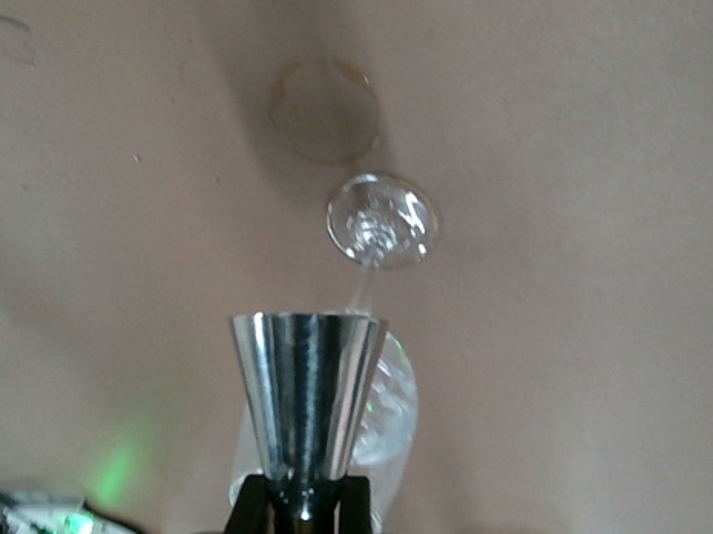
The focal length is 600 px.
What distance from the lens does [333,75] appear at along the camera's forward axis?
0.320m

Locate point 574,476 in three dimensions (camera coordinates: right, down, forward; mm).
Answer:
(192, 185, 515)

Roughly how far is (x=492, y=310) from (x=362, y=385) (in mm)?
278

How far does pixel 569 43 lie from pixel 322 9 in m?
0.119

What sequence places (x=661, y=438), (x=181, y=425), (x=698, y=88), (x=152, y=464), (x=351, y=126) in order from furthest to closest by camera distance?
(x=152, y=464)
(x=181, y=425)
(x=661, y=438)
(x=351, y=126)
(x=698, y=88)

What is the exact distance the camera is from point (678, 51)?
0.926 ft

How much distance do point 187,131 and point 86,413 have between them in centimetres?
38.1

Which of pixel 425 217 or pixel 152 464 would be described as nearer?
pixel 425 217

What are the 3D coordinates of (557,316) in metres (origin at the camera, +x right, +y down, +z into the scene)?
(0.134, 0.034, 0.399)

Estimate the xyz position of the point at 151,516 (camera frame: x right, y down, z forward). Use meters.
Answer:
(-0.269, 0.325, 0.746)

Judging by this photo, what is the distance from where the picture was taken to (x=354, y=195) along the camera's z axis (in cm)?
36.5

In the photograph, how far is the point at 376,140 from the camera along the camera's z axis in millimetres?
340

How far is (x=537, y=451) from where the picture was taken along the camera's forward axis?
0.502 m

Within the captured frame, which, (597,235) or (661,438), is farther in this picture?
(661,438)

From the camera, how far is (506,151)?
12.98 inches

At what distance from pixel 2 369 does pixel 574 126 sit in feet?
1.846

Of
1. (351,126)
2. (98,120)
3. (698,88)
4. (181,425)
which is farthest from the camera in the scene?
(181,425)

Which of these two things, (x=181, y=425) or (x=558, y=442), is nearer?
(x=558, y=442)

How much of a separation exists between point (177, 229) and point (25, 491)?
0.593m

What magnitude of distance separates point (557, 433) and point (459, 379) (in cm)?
10.0

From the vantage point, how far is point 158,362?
51.9 centimetres

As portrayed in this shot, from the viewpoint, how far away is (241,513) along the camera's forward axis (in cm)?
13.5

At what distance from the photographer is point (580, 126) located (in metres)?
0.313
